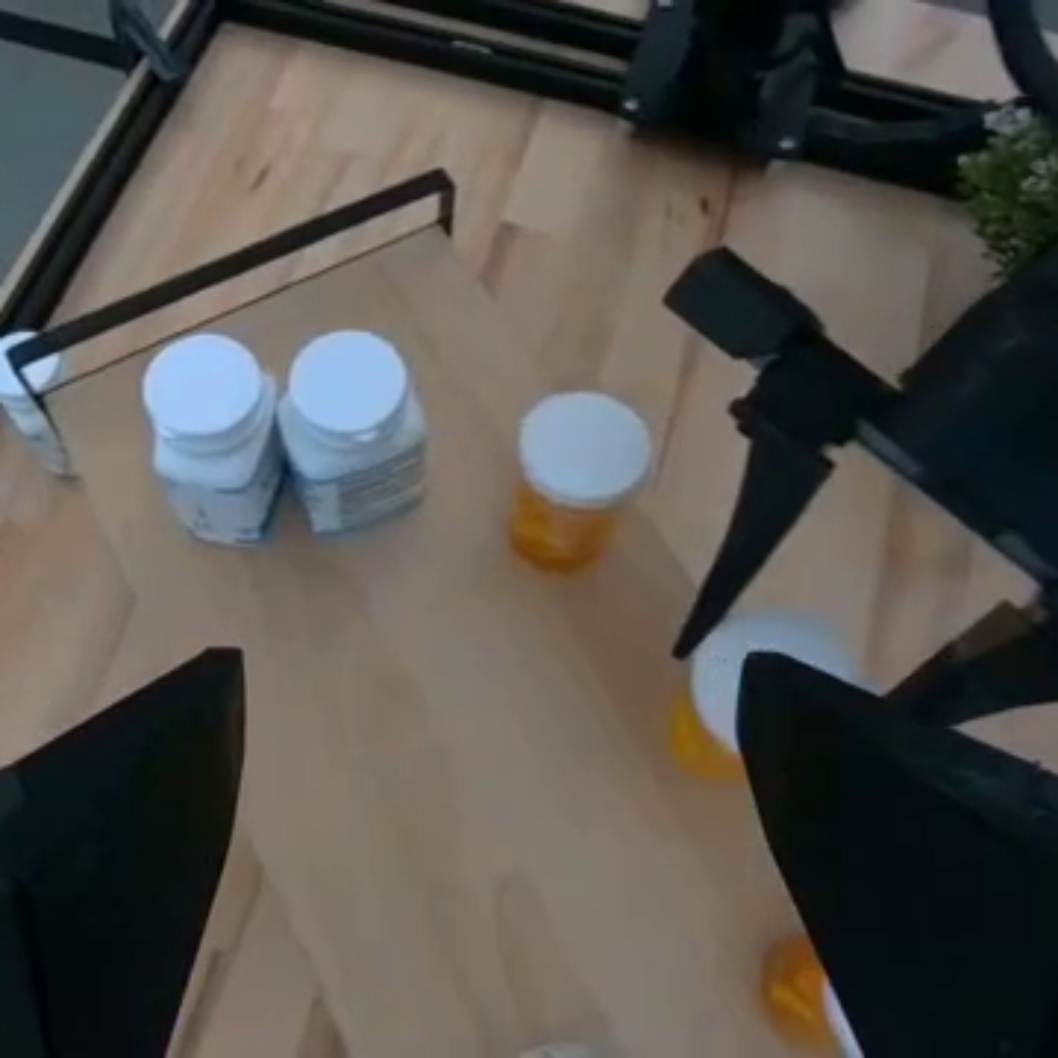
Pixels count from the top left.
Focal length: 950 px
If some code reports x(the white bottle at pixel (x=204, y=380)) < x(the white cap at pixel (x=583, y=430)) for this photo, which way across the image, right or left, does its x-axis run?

right

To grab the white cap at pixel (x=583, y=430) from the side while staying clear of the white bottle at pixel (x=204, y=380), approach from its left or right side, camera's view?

right

